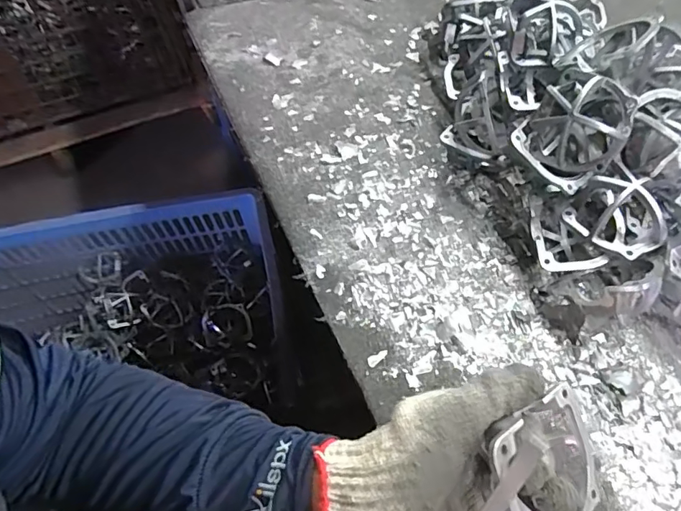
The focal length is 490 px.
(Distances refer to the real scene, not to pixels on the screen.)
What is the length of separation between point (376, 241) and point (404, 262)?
0.121 ft

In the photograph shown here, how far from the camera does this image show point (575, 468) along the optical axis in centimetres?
27.5

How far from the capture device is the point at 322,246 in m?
0.48

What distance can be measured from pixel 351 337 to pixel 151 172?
1382mm

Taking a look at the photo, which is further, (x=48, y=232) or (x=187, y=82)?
(x=187, y=82)

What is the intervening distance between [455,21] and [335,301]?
0.36 metres

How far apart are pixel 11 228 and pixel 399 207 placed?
0.80 meters

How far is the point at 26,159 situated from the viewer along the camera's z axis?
1.58 metres

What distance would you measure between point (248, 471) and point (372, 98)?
0.45m

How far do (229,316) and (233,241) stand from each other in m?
0.17

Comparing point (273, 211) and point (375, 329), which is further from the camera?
point (273, 211)

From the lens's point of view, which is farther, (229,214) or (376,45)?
(229,214)

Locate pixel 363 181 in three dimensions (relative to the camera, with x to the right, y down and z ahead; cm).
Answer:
(2.7, -7.6, 52.1)

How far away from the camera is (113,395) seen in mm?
333

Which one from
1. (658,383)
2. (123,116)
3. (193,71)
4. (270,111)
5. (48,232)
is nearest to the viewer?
(658,383)

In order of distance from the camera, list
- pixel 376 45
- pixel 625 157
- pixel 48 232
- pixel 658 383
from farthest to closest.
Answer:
pixel 48 232 → pixel 376 45 → pixel 625 157 → pixel 658 383

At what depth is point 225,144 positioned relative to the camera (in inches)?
63.85

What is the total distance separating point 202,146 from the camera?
1.62 m

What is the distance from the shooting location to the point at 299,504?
268mm

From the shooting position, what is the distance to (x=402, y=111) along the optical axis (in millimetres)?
585

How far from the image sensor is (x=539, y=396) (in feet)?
0.87

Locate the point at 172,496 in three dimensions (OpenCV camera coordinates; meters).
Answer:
(-0.094, 0.139, 0.294)

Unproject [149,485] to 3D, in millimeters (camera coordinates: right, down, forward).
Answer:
(-112, 138, 309)
